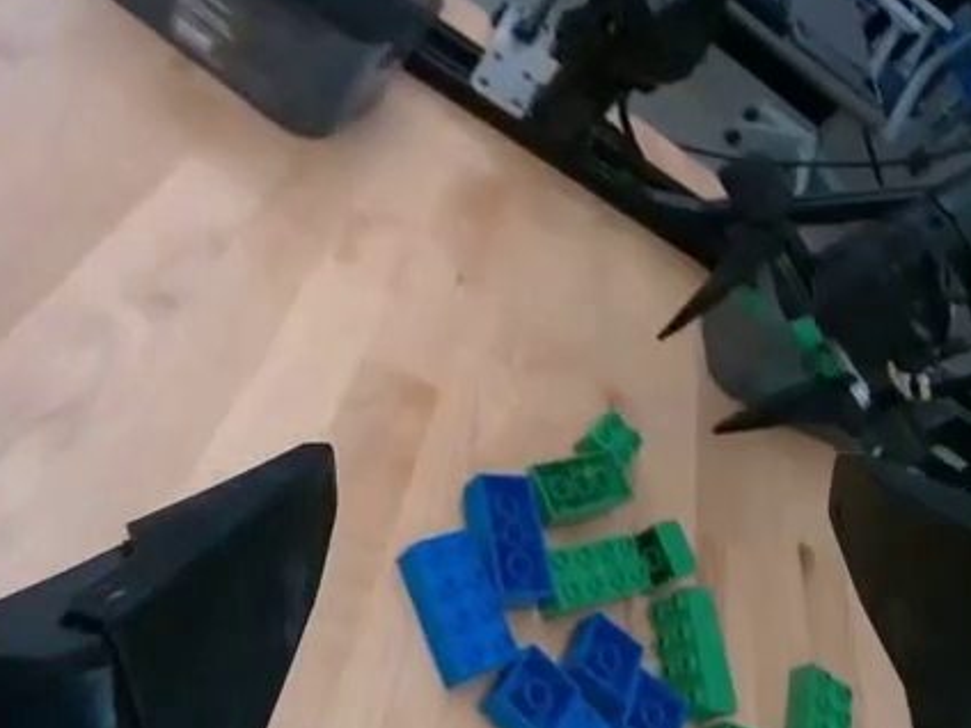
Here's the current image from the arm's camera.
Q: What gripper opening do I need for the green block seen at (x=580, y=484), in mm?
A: 35 mm
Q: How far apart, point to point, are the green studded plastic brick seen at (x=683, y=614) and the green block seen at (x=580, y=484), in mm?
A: 88 mm
